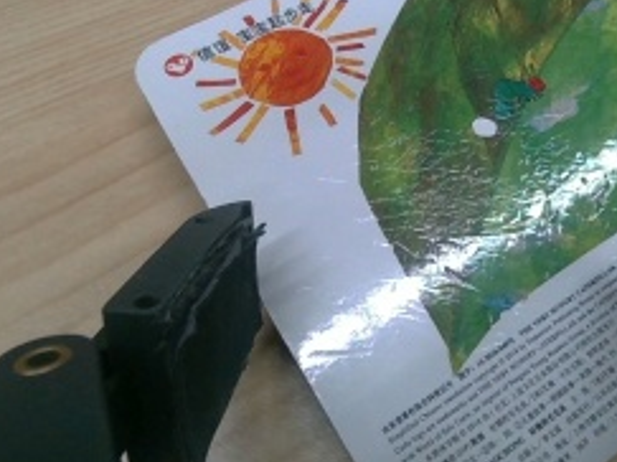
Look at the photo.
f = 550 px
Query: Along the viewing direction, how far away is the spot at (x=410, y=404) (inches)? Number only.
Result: 4.0
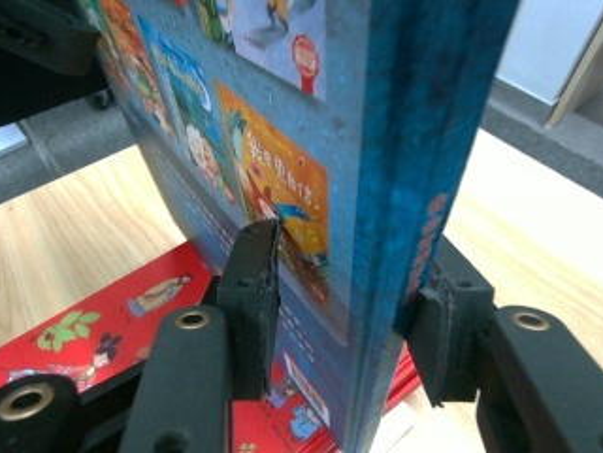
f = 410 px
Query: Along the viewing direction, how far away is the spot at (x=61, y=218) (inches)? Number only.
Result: 14.5
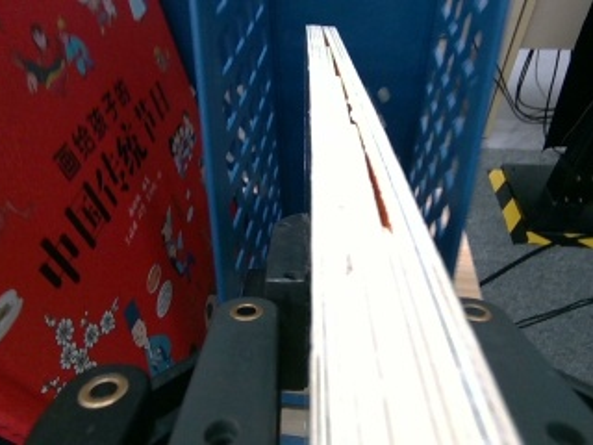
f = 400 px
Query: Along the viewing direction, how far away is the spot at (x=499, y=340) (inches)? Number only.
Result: 2.7
